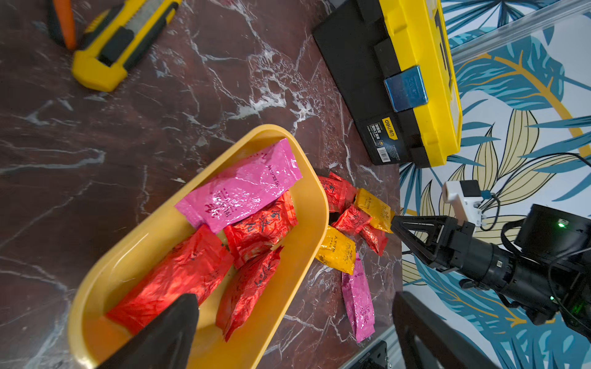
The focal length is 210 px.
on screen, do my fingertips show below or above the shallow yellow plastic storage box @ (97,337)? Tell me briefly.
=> The fingertips appear above the shallow yellow plastic storage box @ (97,337) in the camera image.
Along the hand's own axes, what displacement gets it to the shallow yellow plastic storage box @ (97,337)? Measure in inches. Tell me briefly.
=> Go 5.3 inches left, 2.4 inches down and 0.7 inches forward.
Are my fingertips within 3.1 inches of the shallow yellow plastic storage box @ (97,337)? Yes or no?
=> no
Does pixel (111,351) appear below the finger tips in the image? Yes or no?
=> Yes.
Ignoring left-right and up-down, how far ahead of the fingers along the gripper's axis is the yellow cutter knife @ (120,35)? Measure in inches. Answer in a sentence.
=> The forward distance from the fingertips along the gripper's pointing direction to the yellow cutter knife @ (120,35) is 6.1 inches.
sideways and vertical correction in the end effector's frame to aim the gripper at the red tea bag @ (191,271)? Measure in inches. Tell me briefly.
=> The gripper should go 3.9 inches left and 2.9 inches down.
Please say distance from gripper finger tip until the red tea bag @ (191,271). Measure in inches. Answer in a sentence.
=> Measured at the fingertips, my distance to the red tea bag @ (191,271) is 5.8 inches.
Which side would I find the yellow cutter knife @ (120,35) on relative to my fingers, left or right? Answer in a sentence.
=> Aligning the TCP with the yellow cutter knife @ (120,35) requires a shift to the left.
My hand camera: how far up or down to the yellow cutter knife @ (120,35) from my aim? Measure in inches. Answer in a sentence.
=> Looking through the wrist camera, the vertical separation between the gripper's forward line and the yellow cutter knife @ (120,35) is 4.5 inches up.
